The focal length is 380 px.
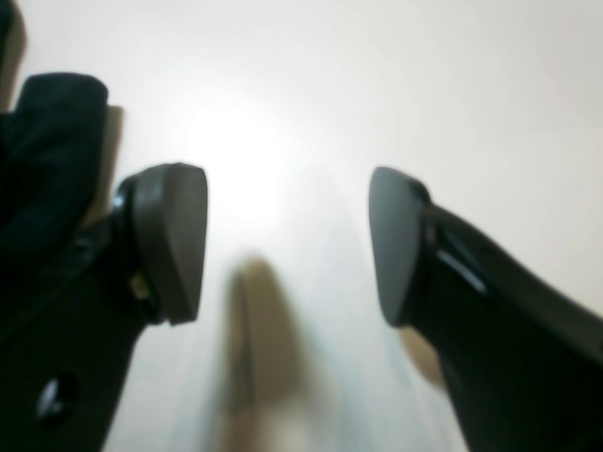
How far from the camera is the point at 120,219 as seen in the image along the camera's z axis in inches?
3.15

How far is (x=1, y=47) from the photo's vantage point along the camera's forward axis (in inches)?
7.91

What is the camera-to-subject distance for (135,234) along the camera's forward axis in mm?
80

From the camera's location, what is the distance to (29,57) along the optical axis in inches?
7.86

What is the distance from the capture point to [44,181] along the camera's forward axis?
165 mm

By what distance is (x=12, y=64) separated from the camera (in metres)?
0.201
